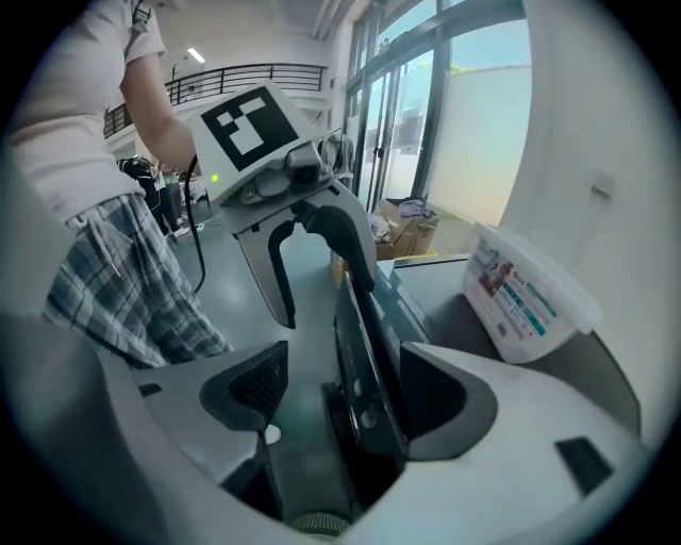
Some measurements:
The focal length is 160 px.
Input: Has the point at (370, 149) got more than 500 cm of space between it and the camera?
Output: no
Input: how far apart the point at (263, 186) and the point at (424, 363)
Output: 15.4 cm
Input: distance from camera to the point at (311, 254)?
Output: 171.7 cm
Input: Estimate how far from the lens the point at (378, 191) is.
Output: 208.3 cm
